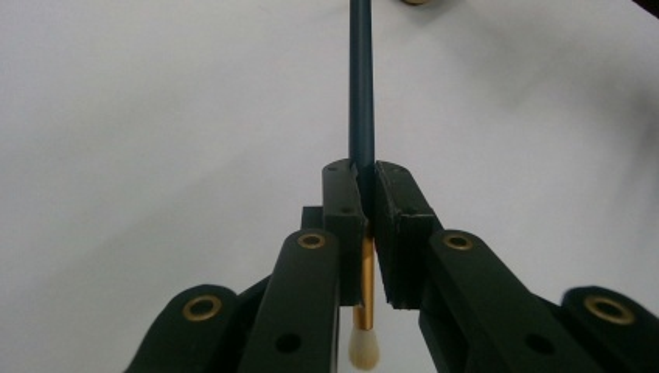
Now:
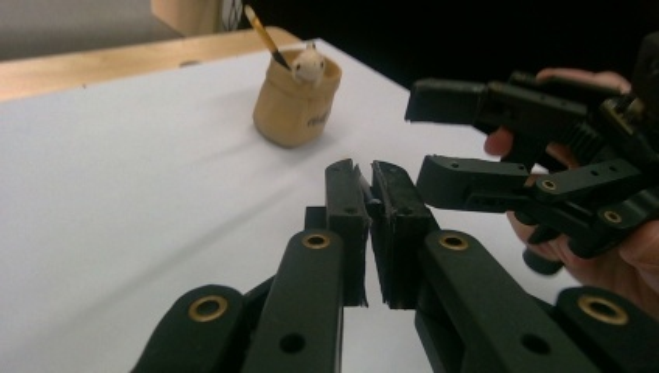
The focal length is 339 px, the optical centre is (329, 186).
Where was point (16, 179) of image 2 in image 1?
[141, 27]
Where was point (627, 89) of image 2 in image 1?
out of view
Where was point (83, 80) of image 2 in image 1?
out of view
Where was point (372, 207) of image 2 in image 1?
on the gripper
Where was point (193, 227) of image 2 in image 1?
[334, 93]
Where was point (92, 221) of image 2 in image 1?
[231, 80]
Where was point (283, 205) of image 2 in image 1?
[420, 74]
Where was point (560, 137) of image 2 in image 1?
moved
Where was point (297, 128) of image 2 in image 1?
out of view
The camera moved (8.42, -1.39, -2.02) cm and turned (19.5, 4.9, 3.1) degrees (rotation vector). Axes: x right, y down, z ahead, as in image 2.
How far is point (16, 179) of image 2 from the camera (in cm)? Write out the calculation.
Same point in image 1: (141, 27)
Lens distortion: small
Corrected for the turn = (141, 27) rotated by (-19.5, -4.9, -3.1) degrees = (115, 159)
Disparity in x = 115 − 16 = 99 px
Pixels from centre = 115 − 329 = -214 px
Depth = (focal length × move right − pixels from centre × move ahead) ÷ disparity = (339 × 8.42 − (-214) × (-2.02)) ÷ 99 = (2854.38 − 432.28) ÷ 99 = 2422.1 ÷ 99 = 24.5 cm
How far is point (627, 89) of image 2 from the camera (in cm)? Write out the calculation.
Same point in image 1: out of view, so can't triangulate
Depth by eye ≈ 17.3 cm
